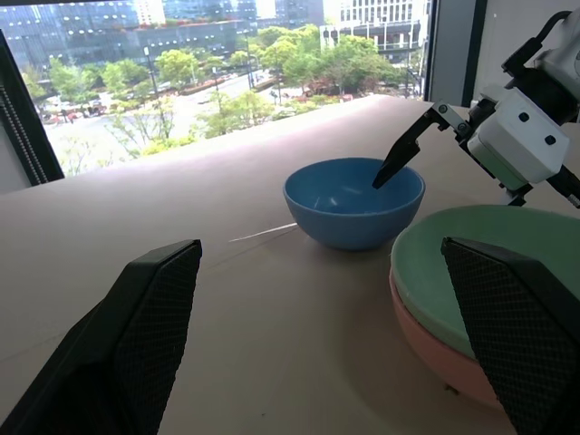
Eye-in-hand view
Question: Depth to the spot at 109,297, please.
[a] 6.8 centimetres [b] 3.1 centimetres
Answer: a

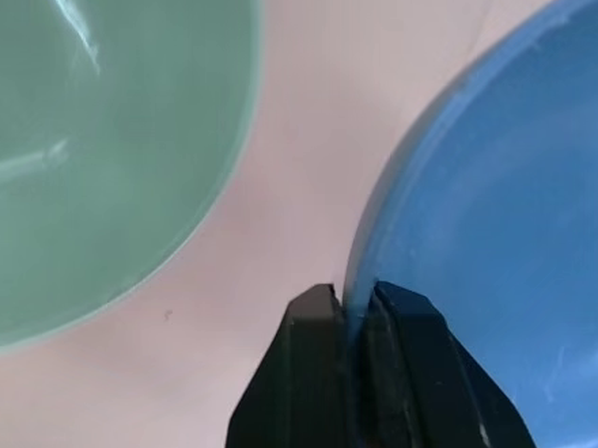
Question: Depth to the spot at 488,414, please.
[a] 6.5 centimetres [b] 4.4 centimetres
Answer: a

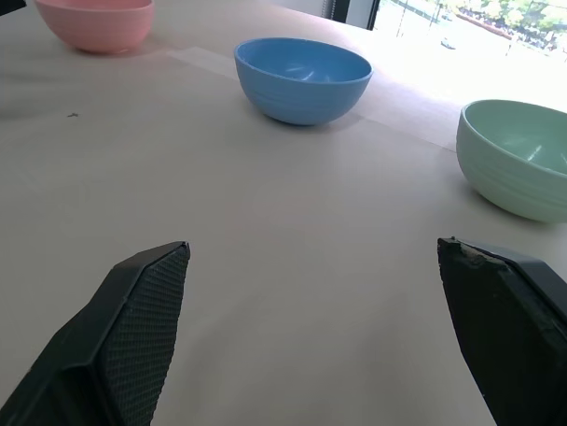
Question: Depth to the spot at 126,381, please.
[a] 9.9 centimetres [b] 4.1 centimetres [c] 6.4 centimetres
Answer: c

